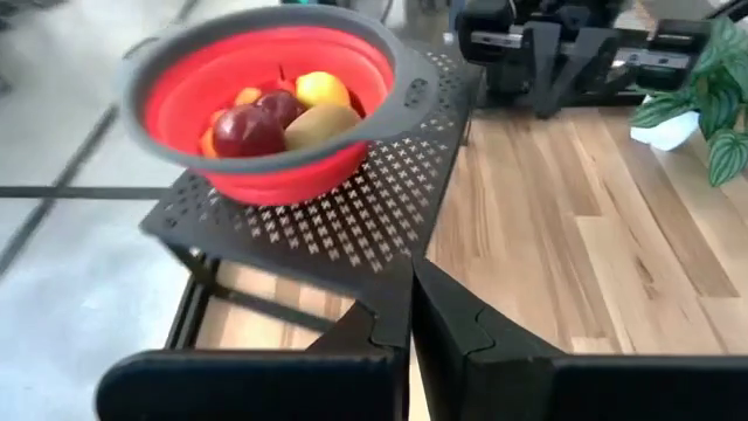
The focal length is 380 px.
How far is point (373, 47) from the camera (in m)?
0.305
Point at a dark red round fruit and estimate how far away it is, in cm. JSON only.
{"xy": [248, 130], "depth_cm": 25.3}
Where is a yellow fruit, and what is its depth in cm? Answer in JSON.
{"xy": [320, 88], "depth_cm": 31.5}
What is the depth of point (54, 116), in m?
2.006
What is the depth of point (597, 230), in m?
0.433
